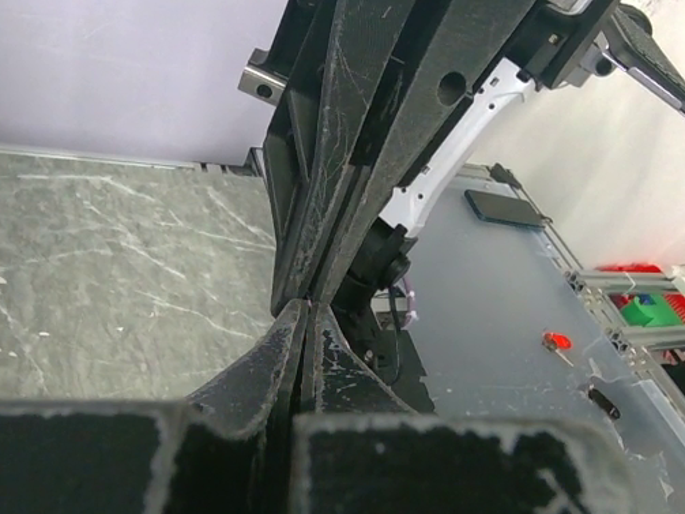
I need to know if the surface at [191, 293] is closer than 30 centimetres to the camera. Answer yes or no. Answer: No
